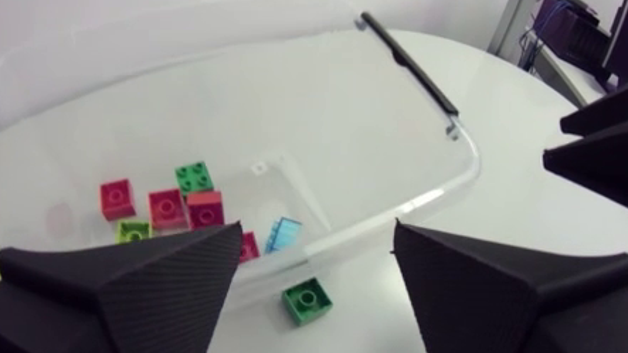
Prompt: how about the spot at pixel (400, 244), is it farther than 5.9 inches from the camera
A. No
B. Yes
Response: A. No

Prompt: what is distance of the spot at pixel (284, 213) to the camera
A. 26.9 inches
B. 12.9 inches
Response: B. 12.9 inches

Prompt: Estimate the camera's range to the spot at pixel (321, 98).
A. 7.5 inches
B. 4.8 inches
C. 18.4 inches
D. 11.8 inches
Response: C. 18.4 inches

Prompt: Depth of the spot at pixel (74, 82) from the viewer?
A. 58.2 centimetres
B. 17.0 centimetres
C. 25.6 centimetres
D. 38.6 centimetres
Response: D. 38.6 centimetres

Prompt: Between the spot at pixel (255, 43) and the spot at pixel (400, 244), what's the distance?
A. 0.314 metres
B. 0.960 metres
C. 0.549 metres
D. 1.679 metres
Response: C. 0.549 metres

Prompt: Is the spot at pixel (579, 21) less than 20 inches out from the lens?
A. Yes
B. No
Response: B. No

